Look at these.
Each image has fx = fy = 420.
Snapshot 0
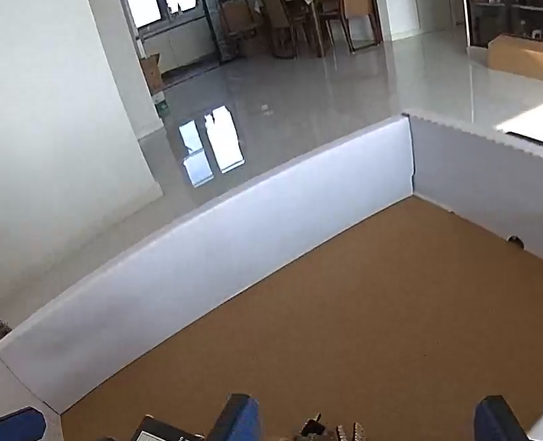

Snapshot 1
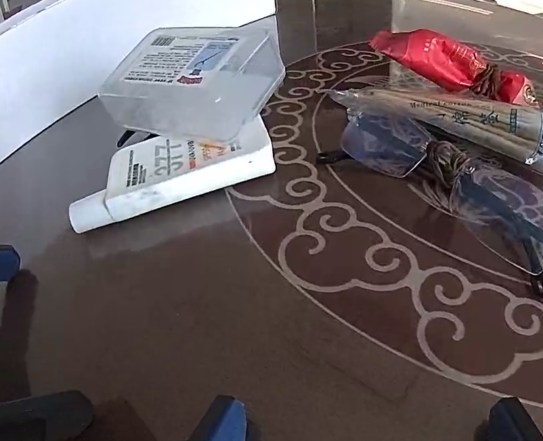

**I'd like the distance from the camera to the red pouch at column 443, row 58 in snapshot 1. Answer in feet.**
Around 0.7 feet

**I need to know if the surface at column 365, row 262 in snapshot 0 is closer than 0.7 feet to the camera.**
No

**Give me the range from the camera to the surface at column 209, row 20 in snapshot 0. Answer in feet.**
Around 15.1 feet

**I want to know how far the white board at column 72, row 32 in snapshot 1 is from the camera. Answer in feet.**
Around 1.0 feet

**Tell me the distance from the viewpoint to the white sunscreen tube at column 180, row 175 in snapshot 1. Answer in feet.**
Around 0.6 feet

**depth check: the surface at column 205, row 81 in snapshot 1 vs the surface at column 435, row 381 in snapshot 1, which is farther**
The surface at column 205, row 81 in snapshot 1

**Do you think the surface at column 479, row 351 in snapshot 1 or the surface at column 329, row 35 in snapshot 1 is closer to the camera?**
The surface at column 479, row 351 in snapshot 1

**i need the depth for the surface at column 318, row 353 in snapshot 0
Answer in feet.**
Around 1.0 feet

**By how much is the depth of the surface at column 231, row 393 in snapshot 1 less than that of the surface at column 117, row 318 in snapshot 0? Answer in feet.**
0.7 feet

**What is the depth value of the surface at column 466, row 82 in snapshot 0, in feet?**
Around 7.8 feet

